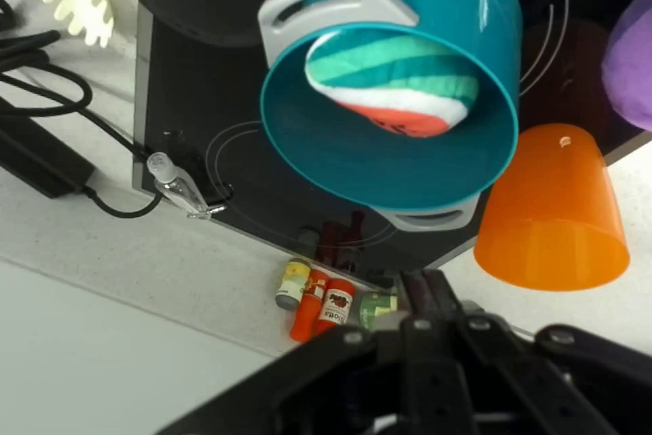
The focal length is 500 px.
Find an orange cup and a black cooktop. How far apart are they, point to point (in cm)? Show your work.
Orange cup: pixel (550, 242), depth ≈ 29.3 cm
Black cooktop: pixel (203, 70), depth ≈ 33.1 cm
Difference in the image plane ≈ 24.2 cm
Depth difference = 33.1 − 29.3 = 3.8 cm
Total distance = √(difference in the image plane² + depth difference²) = √(24.2² + 3.8²) = 24.5 cm
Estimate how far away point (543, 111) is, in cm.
28.8
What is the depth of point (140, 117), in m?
0.394
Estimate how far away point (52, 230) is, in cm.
50.9
